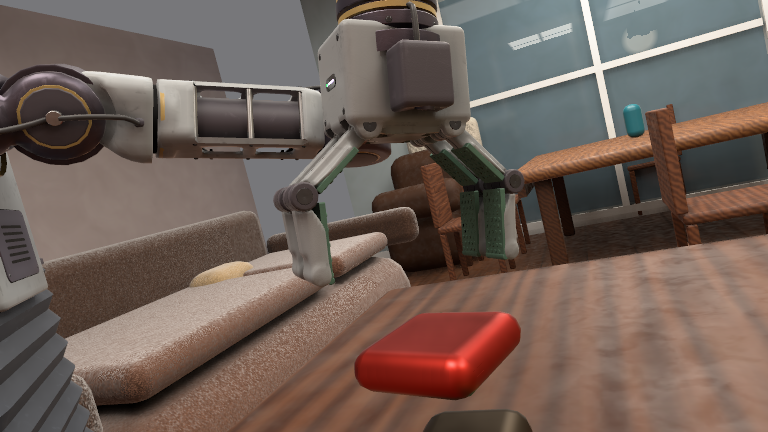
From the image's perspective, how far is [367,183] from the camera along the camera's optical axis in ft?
18.65

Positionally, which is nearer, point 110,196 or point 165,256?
point 165,256

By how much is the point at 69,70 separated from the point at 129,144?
94 millimetres

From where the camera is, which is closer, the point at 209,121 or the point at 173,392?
the point at 209,121

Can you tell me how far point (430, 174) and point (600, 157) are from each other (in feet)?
4.08

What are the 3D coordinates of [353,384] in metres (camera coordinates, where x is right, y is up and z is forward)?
(-0.029, -0.162, 0.482)

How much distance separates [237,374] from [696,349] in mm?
1599

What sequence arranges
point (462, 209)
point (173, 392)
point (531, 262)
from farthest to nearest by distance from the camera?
point (531, 262)
point (173, 392)
point (462, 209)

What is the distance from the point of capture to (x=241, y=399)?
1652 mm

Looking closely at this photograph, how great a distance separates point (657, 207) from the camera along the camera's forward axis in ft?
15.22

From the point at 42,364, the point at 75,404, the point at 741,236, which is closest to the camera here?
the point at 42,364

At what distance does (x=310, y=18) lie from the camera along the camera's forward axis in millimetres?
5594

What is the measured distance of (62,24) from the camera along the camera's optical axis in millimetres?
4898

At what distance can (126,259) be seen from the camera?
2597mm

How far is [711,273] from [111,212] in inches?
212.85

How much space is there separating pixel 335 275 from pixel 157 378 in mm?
1228

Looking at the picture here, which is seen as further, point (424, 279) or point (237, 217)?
point (424, 279)

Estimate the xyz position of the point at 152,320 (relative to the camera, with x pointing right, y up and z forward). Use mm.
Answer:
(-930, -420, 2013)

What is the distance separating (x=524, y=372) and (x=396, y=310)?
0.975 ft

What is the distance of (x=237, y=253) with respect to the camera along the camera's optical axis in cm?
338.8

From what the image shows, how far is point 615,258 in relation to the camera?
0.69m

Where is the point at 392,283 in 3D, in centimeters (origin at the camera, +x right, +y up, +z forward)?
(5.0, -39.7, 294.8)

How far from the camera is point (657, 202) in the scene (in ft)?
15.20
